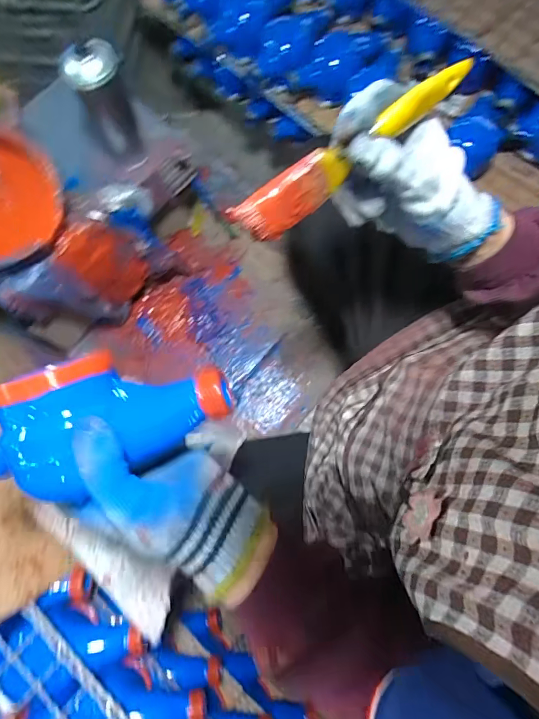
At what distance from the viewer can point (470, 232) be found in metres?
0.317

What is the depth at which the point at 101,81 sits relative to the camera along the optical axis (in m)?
0.509

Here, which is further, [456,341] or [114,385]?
[456,341]

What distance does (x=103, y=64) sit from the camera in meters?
0.499

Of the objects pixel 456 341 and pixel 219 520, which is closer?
pixel 219 520

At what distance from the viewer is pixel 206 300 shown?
2.843 feet

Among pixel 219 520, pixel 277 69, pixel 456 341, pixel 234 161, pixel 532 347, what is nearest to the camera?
pixel 219 520

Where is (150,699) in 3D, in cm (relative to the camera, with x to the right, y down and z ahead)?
(-12.5, 35.7, 43.0)

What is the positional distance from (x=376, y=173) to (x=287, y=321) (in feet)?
1.970

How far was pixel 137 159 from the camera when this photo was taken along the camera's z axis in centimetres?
65.0

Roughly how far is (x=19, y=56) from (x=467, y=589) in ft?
4.105

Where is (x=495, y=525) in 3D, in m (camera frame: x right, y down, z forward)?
(0.116, 0.085, 0.210)

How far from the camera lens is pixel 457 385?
1.107 ft

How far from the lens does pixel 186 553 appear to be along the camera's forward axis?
0.239 m

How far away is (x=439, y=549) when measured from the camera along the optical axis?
0.244 meters

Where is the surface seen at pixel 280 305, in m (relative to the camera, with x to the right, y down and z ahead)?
(0.023, -0.115, 0.874)

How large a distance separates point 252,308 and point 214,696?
0.639 m

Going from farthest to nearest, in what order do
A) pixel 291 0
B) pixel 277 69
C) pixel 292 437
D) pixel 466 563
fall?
1. pixel 291 0
2. pixel 277 69
3. pixel 292 437
4. pixel 466 563

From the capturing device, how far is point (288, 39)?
71.3 centimetres

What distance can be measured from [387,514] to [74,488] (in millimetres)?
267

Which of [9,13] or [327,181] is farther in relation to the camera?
[9,13]

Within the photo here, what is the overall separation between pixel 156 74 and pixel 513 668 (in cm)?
127.2

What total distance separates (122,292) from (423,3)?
74.4 centimetres
